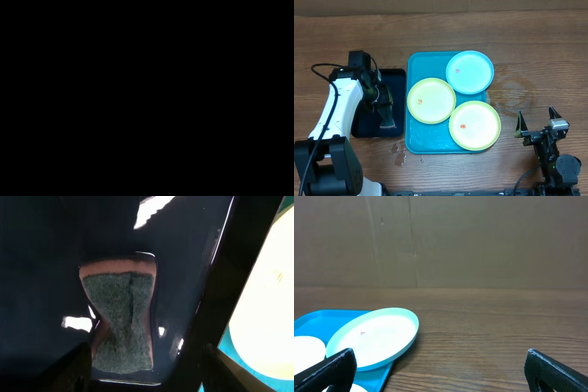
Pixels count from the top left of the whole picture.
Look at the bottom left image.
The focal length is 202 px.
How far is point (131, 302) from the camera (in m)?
0.142
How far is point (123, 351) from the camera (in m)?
0.159
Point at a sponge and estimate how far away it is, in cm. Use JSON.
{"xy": [120, 321], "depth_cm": 14.8}
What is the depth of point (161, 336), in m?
0.184
